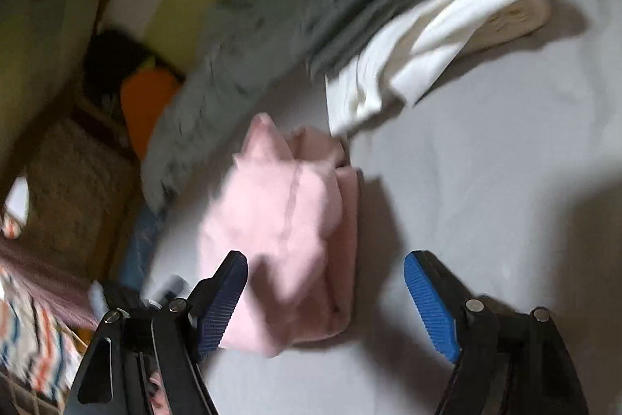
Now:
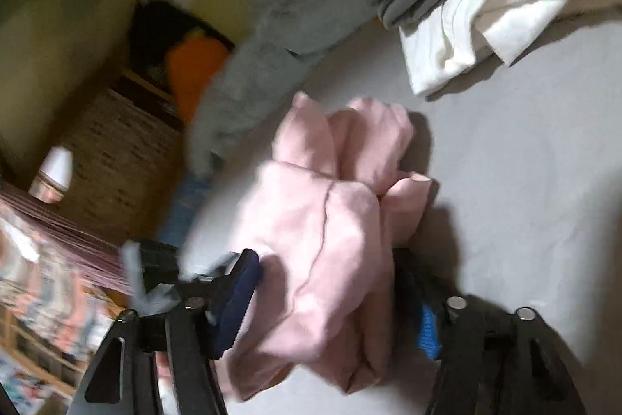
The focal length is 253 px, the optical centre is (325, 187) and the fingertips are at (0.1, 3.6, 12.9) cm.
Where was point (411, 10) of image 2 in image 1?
[333, 61]
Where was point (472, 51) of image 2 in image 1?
[379, 98]
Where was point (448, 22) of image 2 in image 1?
[361, 73]
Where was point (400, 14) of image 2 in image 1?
[325, 64]
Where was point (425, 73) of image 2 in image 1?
[342, 119]
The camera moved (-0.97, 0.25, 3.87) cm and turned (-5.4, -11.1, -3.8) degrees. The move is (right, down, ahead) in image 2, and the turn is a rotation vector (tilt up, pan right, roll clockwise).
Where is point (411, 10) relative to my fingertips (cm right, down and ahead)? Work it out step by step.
Match in image 1: (333, 61)
Lens distortion: too large to triangulate
Depth ~ 12.7 cm
Right of the camera ~ 5.6 cm
Down from the camera ~ -11.5 cm
Offset = (right, down, depth) - fingertips = (5.6, -11.5, 12.7) - (0.1, 3.6, 12.9) = (5.5, -15.1, -0.2) cm
If I closed now, would that point be between the fingertips? no
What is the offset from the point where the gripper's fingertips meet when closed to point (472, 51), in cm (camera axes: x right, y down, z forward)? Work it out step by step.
Match in image 1: (379, 98)
Lens distortion: too large to triangulate
Depth ~ 11.0 cm
Right of the camera ~ 8.3 cm
Down from the camera ~ -7.7 cm
Offset = (right, down, depth) - fingertips = (8.3, -7.7, 11.0) - (0.1, 3.6, 12.9) = (8.2, -11.3, -1.9) cm
If I closed now, would that point be between the fingertips? no
